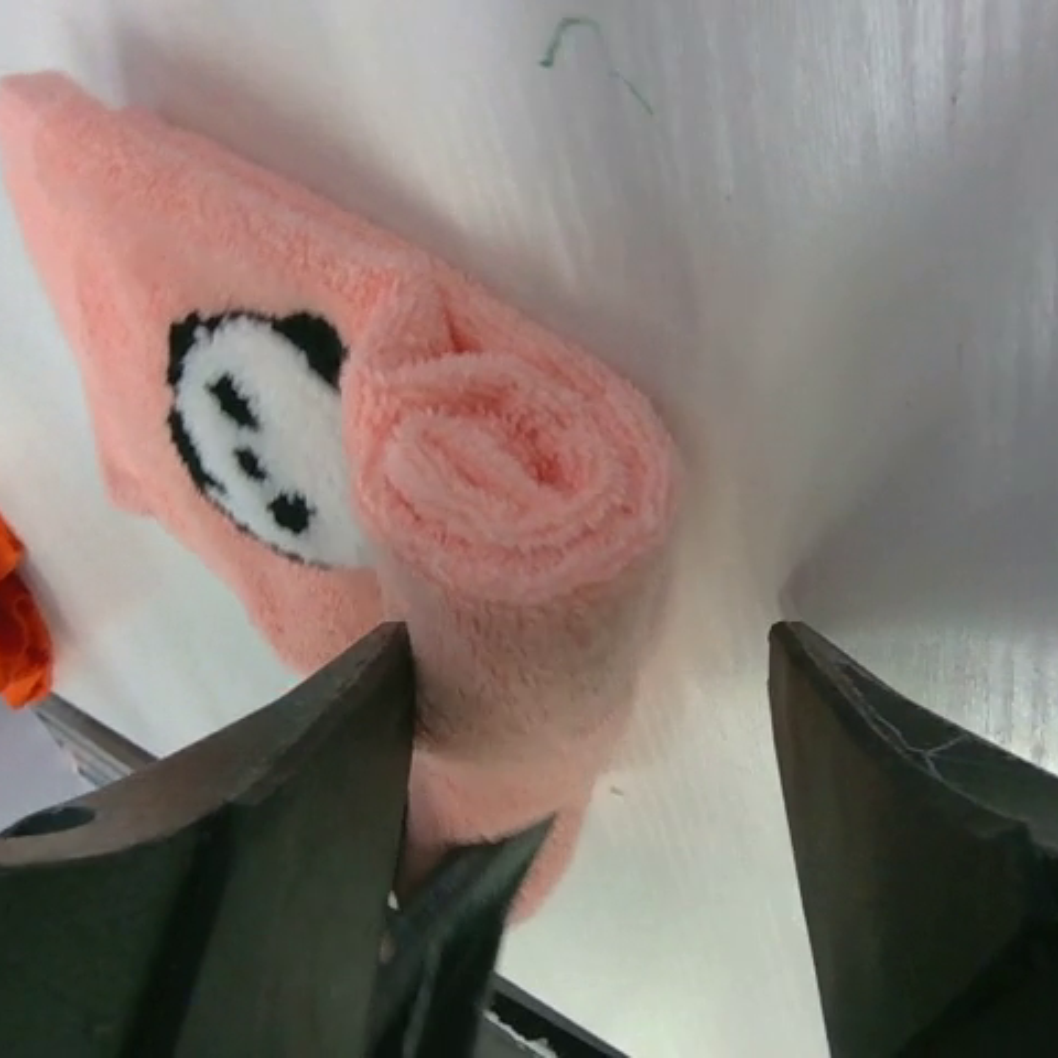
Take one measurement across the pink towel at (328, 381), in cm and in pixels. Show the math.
Physical size ≈ 13.8 cm
Endpoints: (121, 111), (610, 749)
Apparent size = √((610 − 121)² + (749 − 111)²) = 804 px
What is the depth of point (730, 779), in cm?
18.9
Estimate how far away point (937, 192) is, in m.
0.101
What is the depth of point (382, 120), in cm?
14.7
